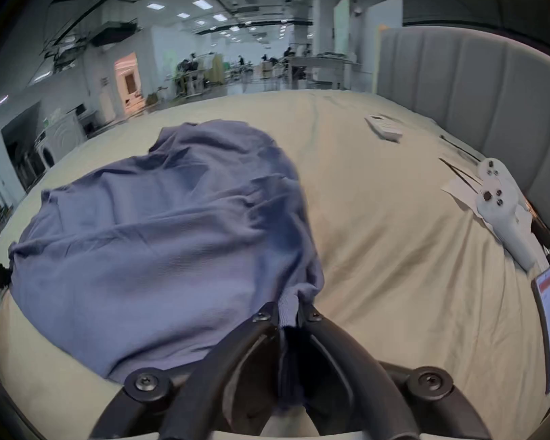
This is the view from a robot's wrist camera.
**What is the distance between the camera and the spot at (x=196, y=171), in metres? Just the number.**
0.203

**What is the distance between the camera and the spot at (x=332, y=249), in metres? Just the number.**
0.139

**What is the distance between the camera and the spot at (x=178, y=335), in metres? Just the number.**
0.098

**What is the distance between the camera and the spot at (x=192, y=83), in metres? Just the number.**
4.195

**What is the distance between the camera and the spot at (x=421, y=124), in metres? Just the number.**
0.378

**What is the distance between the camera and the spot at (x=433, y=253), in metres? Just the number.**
0.124

